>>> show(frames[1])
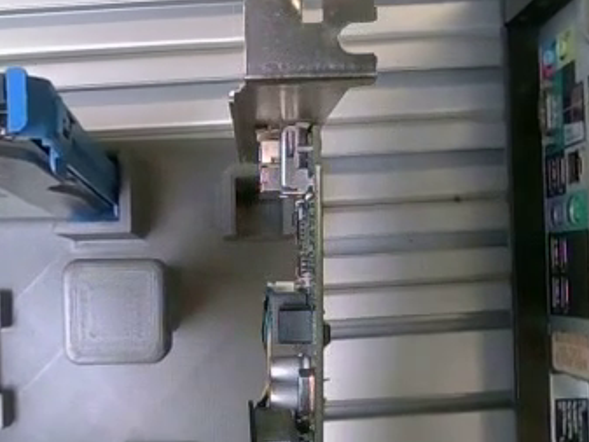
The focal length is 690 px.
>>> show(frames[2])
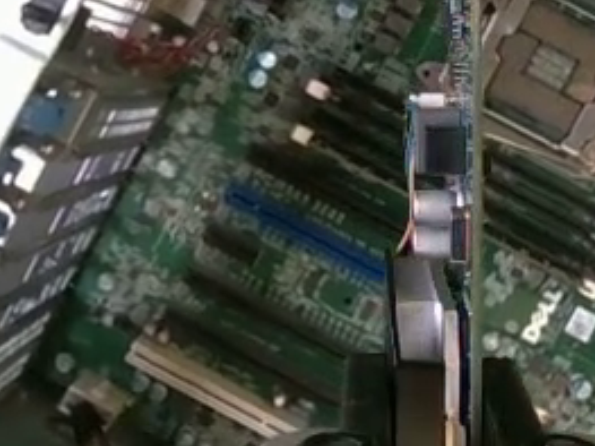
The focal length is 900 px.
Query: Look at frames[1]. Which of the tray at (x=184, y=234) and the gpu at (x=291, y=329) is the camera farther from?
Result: the tray
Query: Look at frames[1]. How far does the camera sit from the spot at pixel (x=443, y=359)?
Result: 33.4 cm
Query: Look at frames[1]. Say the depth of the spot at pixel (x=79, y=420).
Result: 31.2 cm
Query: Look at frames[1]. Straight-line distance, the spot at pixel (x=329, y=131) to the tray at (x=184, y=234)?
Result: 8.5 cm
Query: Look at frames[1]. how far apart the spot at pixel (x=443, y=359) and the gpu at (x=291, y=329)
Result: 18.3 cm
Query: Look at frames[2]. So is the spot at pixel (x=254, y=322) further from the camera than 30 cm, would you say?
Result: yes
